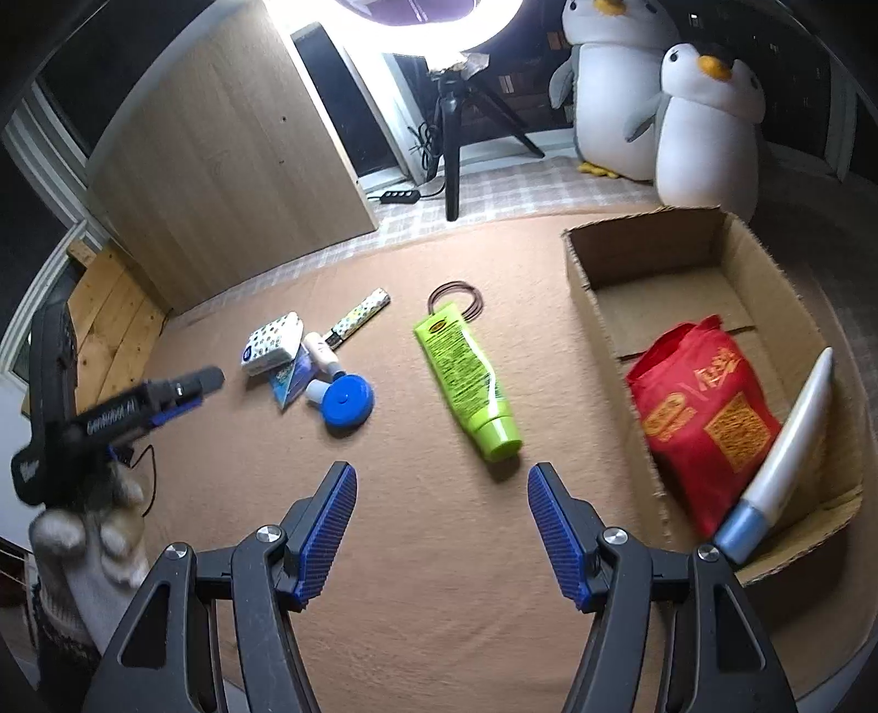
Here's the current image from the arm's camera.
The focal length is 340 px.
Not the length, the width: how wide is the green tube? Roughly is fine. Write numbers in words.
Four centimetres
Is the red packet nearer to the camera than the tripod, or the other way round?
The red packet
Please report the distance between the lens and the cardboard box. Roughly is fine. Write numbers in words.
Twenty-one centimetres
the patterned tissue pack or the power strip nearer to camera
The patterned tissue pack
